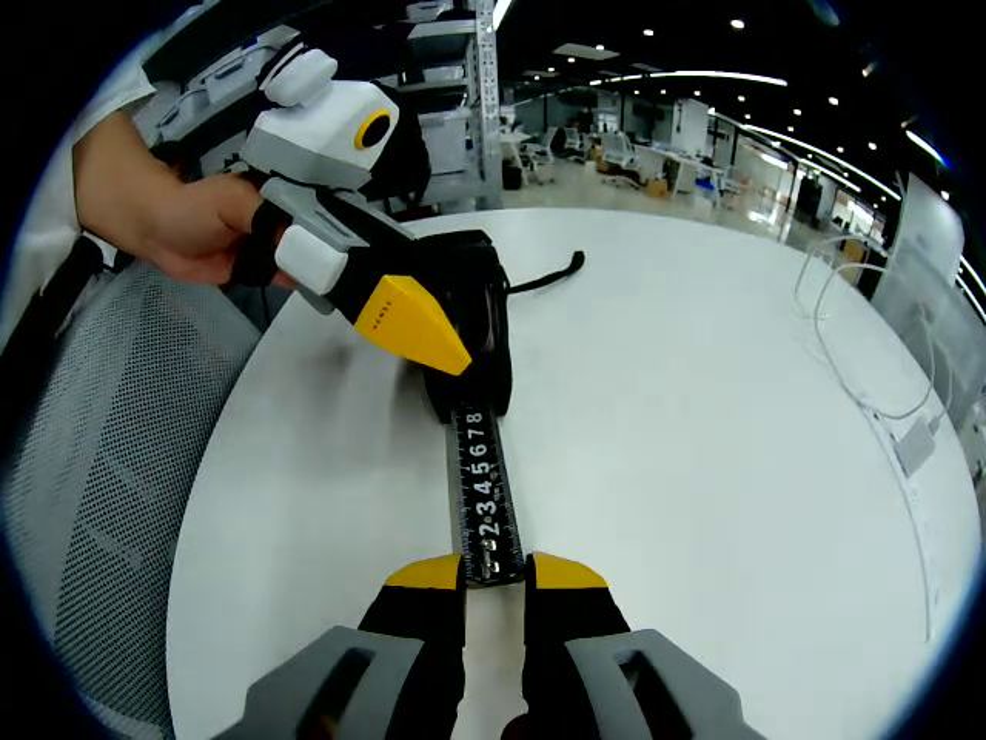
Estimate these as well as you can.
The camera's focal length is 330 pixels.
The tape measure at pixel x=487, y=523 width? 2.1cm
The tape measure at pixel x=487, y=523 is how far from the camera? 11.8cm
